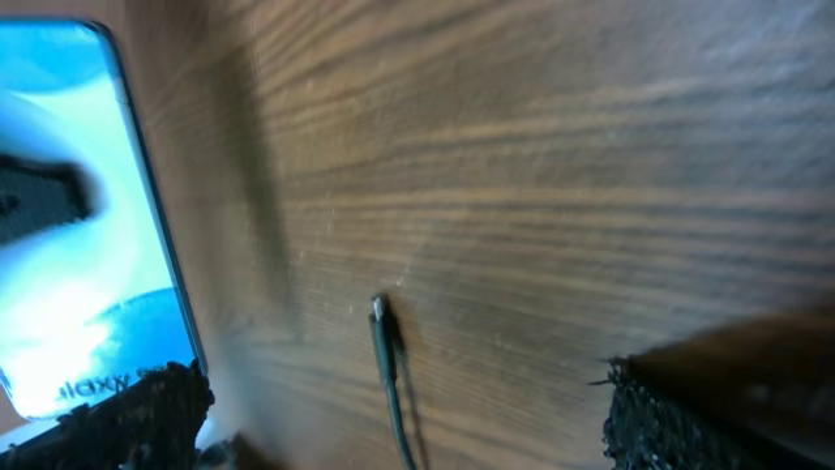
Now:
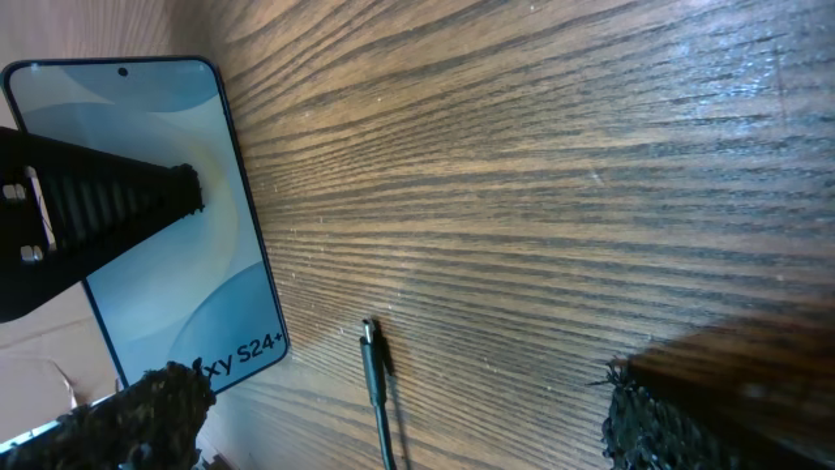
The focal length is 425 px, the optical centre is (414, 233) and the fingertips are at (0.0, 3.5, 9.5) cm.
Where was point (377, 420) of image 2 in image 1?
[388, 399]
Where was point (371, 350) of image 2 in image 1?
[380, 328]
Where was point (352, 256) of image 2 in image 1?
[360, 232]
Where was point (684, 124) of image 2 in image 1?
[712, 72]
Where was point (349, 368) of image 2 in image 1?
[359, 347]
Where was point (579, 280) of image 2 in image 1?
[594, 250]
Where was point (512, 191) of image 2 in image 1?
[523, 155]
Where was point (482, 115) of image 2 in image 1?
[490, 75]
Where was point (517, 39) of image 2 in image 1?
out of view
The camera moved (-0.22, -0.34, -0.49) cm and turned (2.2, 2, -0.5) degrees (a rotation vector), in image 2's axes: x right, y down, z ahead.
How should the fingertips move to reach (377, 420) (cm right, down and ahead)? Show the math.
Same point in image 1: (388, 399)
Lens distortion: small
Corrected for the turn = (388, 399) rotated by (-2.2, -2, 0.5) degrees = (371, 418)
Disparity in x = 371 - 377 = -6 px, too small to triangulate
Depth by eye ≈ 17.1 cm
Right of the camera = (x - centre x) * depth / focal length = (377 - 414) * 17.1 / 425 = -1.5 cm
Down from the camera = (y - centre y) * depth / focal length = (420 - 233) * 17.1 / 425 = 7.5 cm
From the fingertips = (right, down, depth) - fingertips = (-1.5, 7.5, 17.1) - (0.0, 3.5, 9.5) = (-1.5, 4.0, 7.6) cm
Between the fingers? no
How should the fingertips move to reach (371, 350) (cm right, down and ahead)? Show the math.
Same point in image 1: (380, 328)
Lens distortion: small
Corrected for the turn = (380, 328) rotated by (-2.2, -2, 0.5) degrees = (364, 345)
Disparity in x = 364 - 371 = -7 px, too small to triangulate
Depth by eye ≈ 16.2 cm
Right of the camera = (x - centre x) * depth / focal length = (371 - 414) * 16.2 / 425 = -1.6 cm
Down from the camera = (y - centre y) * depth / focal length = (350 - 233) * 16.2 / 425 = 4.5 cm
From the fingertips = (right, down, depth) - fingertips = (-1.6, 4.5, 16.2) - (0.0, 3.5, 9.5) = (-1.6, 1.0, 6.7) cm
Between the fingers? no
